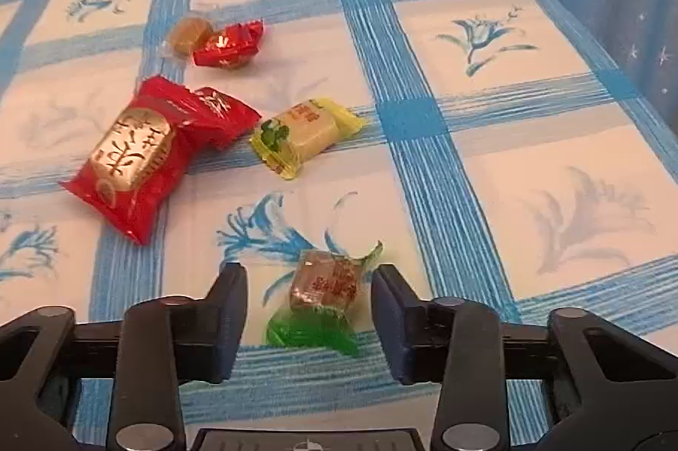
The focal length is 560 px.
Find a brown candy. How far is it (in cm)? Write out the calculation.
Pixel: (188, 30)
Opposite edges: (170, 50), (206, 19)
Apparent span = sqrt((206 - 170)^2 + (50 - 19)^2) = 48 px
True span: about 2.7 cm
Distance = focal length * true span / apparent span = 560 * 2.7 / 48 = 31.5 cm
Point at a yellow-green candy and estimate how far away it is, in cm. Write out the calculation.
Pixel: (304, 135)
Opposite edges: (262, 161), (342, 106)
Apparent span = sqrt((342 - 262)^2 + (161 - 106)^2) = 97 px
True span: about 4.3 cm
Distance = focal length * true span / apparent span = 560 * 4.3 / 97 = 24.8 cm
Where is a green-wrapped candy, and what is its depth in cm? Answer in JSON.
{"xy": [323, 284], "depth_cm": 17.3}
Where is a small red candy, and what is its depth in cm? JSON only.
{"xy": [229, 45], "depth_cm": 27.8}
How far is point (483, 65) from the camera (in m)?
0.272
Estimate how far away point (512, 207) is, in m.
0.204
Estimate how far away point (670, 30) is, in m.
0.763
